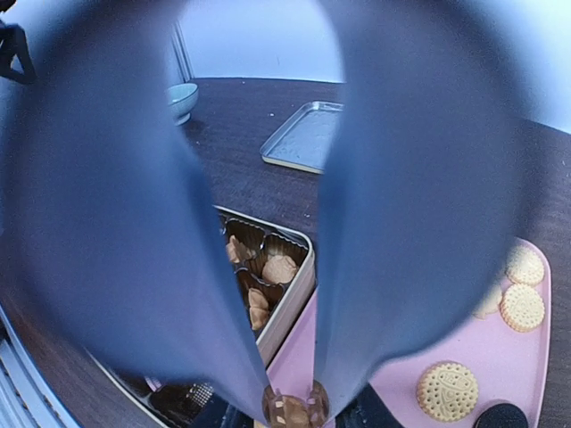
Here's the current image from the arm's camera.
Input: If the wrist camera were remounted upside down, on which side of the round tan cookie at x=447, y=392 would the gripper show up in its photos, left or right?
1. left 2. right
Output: 2
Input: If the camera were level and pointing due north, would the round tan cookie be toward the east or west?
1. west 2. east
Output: 2
